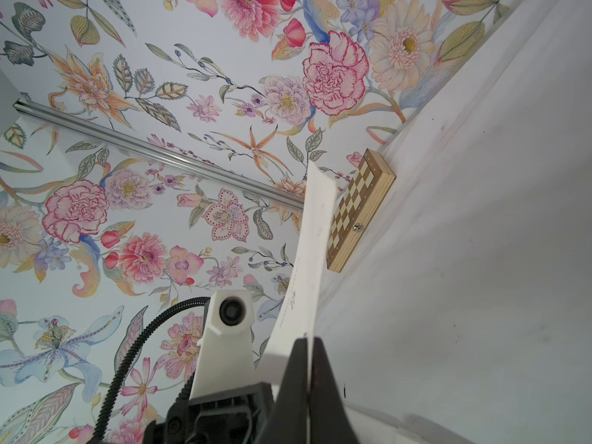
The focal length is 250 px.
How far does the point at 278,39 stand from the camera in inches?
17.41

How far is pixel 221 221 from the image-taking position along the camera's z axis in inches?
31.81

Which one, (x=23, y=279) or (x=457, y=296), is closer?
(x=457, y=296)

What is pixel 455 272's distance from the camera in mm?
265

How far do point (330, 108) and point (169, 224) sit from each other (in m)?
0.560

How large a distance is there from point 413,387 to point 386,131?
1.503 ft

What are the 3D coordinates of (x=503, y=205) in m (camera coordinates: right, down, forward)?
(0.202, -0.015, 0.231)

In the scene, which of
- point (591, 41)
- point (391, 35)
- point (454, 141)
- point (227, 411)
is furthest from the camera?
point (391, 35)

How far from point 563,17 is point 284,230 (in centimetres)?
72.1

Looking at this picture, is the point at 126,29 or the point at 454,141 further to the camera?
the point at 126,29

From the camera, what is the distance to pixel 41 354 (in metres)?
0.591

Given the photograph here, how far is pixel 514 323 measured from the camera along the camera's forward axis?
0.197 m

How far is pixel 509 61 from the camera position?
10.70 inches

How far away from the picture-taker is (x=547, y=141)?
0.684 feet

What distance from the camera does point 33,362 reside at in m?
0.583

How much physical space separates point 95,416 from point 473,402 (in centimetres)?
74.9

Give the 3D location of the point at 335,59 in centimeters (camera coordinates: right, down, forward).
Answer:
(7.3, -28.1, 44.8)
